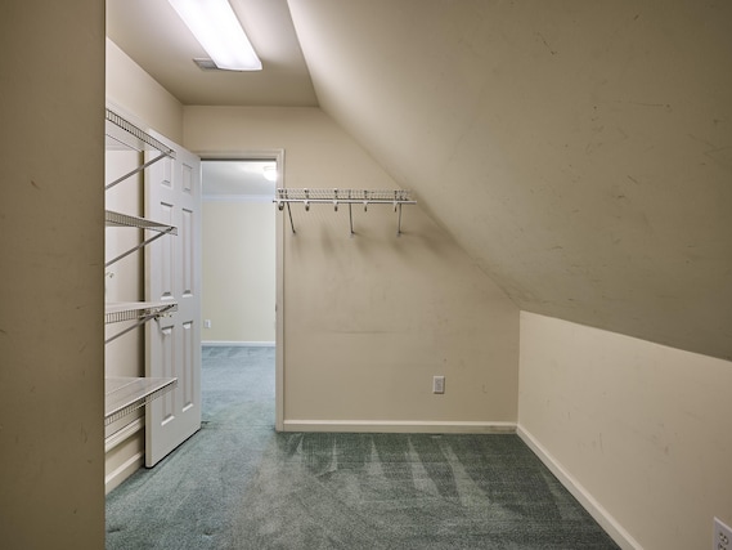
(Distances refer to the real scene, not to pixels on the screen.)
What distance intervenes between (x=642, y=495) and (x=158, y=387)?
6.19 ft

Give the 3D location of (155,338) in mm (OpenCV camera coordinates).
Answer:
(-1263, 379, 2218)

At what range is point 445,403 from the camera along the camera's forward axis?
8.46 feet

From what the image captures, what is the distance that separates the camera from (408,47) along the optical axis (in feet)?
3.64

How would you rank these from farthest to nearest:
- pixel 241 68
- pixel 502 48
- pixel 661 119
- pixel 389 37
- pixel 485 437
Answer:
pixel 485 437 → pixel 241 68 → pixel 389 37 → pixel 502 48 → pixel 661 119

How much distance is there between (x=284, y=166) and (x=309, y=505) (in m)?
2.06

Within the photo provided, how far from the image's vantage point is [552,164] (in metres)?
0.95

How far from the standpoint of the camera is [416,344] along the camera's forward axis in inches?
102

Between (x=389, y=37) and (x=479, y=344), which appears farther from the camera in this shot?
(x=479, y=344)

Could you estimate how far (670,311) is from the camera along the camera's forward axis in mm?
1069

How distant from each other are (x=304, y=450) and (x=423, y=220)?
171cm

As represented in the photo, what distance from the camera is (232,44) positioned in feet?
5.93

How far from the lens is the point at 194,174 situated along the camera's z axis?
257 centimetres

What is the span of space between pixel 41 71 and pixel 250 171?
12.9ft

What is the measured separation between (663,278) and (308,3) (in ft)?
4.93

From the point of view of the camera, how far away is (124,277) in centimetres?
208

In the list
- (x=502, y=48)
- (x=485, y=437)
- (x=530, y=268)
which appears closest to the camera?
(x=502, y=48)

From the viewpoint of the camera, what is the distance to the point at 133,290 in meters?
2.15

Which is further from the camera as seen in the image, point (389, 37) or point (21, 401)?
point (389, 37)

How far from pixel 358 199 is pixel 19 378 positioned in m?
2.07

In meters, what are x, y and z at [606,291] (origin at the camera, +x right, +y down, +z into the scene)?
(0.87, 0.06, 1.29)

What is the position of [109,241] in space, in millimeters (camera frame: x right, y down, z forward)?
(-1326, -173, 1925)

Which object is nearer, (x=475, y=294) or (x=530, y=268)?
(x=530, y=268)
